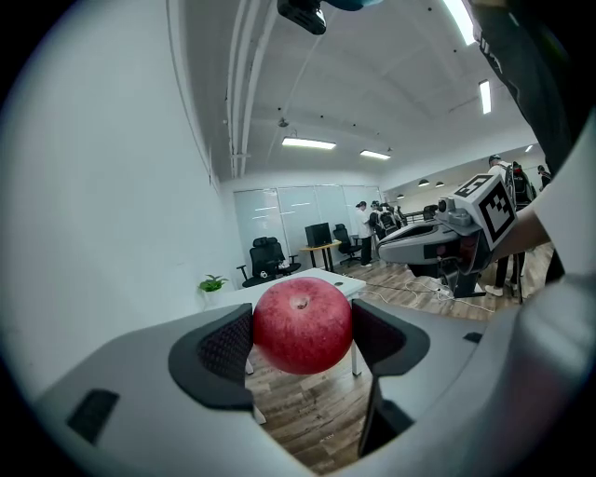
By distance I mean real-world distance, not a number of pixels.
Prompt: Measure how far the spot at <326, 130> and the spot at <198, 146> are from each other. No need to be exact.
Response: About 3.0 m

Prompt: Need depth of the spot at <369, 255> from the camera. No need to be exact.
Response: About 3.4 m

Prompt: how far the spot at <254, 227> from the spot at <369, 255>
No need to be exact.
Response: About 2.9 m

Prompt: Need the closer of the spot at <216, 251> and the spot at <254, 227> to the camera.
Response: The spot at <216, 251>

